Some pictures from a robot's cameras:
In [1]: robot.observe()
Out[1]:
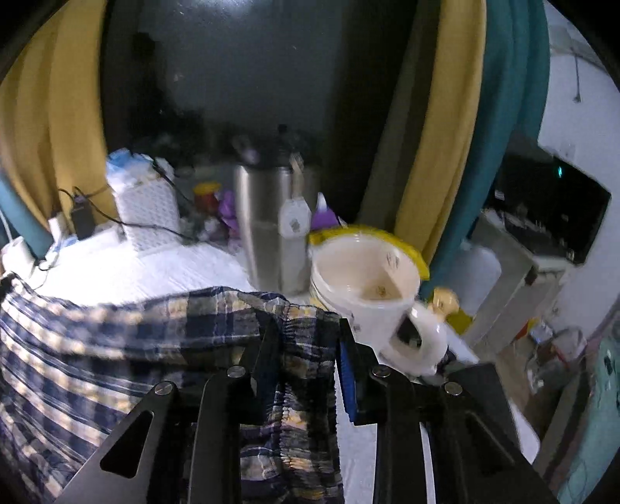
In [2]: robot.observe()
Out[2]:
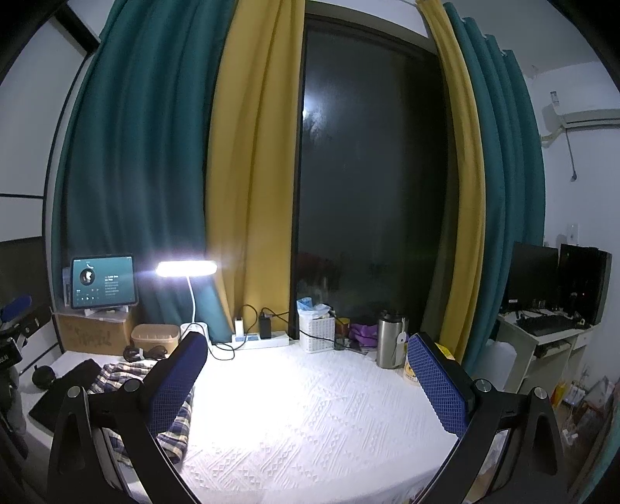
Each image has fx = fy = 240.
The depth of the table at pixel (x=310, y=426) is 41.0 cm.
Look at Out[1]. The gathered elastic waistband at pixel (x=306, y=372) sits 10.6 cm from the camera.
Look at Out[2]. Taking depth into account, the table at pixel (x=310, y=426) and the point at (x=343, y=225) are 64.8 cm apart.
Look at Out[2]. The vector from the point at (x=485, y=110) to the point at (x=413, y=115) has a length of 33.6 cm.
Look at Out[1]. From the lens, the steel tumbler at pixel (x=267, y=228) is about 21.3 cm away.
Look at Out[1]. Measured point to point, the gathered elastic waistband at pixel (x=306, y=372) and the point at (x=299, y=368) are 0.4 cm apart.
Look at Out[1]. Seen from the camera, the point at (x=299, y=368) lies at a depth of 10.8 cm.
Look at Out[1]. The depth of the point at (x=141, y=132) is 30.5 cm.
